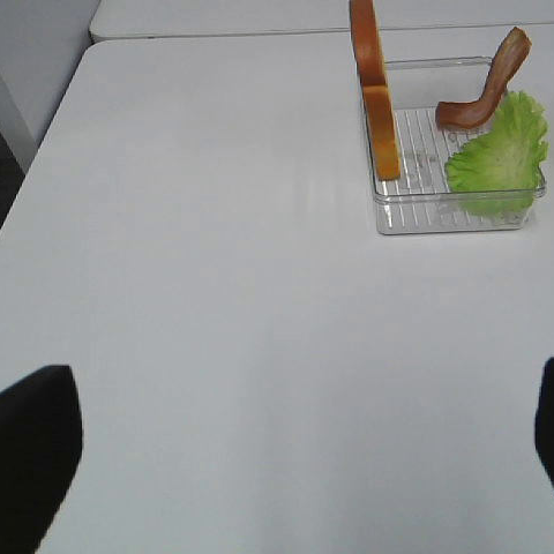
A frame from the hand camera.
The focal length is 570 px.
Query: What's the lateral misalignment of the lettuce relative to the jaws?
Result: right by 176 mm
Query: Tell me whether the jaws would still fall short of the lettuce once pushed 300 mm along their axis.
Result: yes
